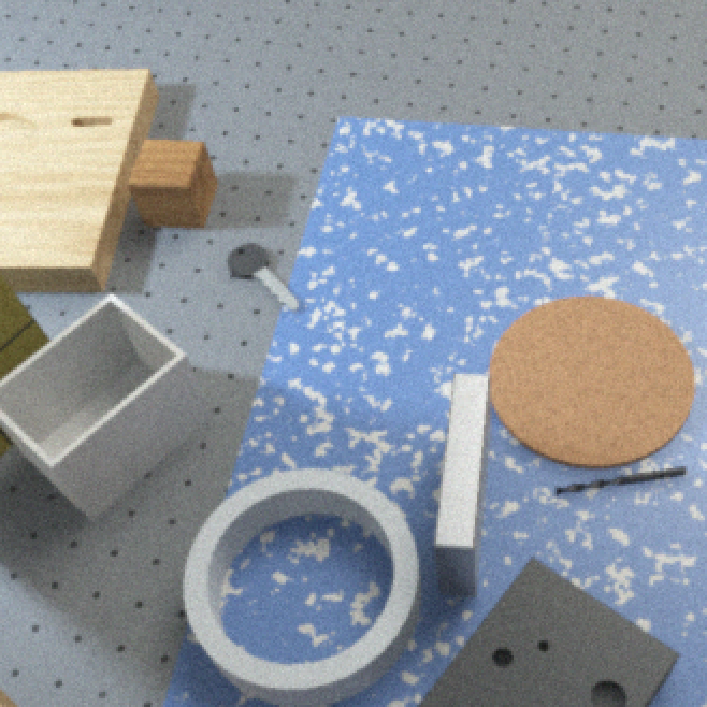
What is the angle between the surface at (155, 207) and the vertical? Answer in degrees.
0°
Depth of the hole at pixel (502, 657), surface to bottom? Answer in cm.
0.7 cm
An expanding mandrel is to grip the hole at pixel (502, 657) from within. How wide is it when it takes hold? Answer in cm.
0.8 cm
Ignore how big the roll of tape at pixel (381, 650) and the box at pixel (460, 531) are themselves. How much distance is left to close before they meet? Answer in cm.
0.8 cm
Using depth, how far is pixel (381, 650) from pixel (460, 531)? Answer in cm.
5.5 cm
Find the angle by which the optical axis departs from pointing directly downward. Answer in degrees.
36°
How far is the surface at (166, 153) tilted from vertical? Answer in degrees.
90°
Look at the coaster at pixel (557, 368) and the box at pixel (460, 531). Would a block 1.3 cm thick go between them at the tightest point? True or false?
false
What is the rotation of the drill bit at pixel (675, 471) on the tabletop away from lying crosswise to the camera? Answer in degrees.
6°
